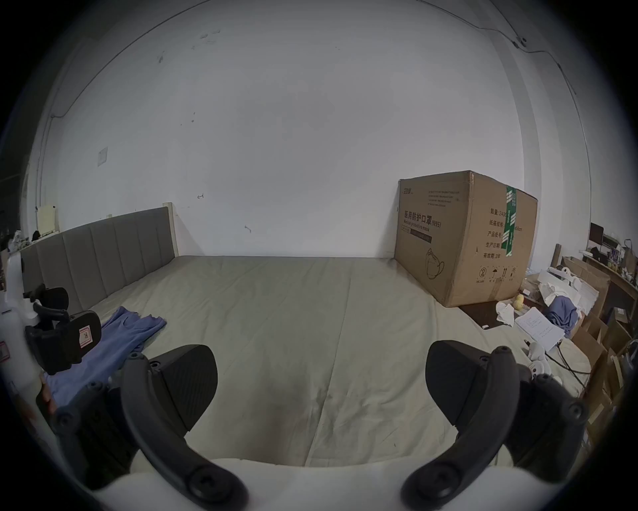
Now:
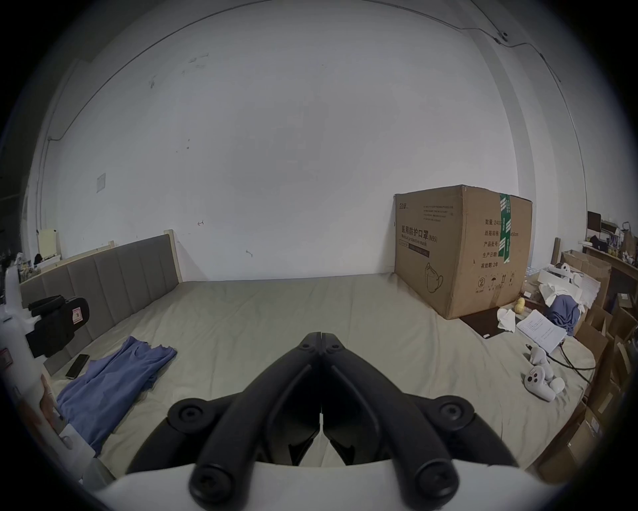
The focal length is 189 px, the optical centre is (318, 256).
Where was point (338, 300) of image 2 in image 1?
[335, 280]
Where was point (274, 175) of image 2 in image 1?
[279, 151]
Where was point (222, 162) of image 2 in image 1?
[227, 136]
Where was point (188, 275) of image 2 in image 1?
[185, 249]
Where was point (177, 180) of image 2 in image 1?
[179, 154]
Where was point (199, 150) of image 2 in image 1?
[204, 124]
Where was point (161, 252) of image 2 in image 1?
[158, 224]
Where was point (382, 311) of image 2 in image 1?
[380, 294]
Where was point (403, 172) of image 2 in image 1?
[409, 159]
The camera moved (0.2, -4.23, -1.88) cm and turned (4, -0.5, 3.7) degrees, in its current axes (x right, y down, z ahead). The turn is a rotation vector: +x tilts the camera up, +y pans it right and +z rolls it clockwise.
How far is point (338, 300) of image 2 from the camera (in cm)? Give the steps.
In image 1: (335, 280)
Lens distortion: small
Corrected for the turn = (335, 280) rotated by (-4, 0.5, -3.7) degrees = (339, 292)
Shift in y = 292 - 300 = -8 px, too small to triangulate
Estimated depth: about 82.8 cm
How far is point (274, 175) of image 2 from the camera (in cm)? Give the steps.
In image 1: (279, 151)
Lens distortion: too large to triangulate
Estimated depth: about 103.3 cm
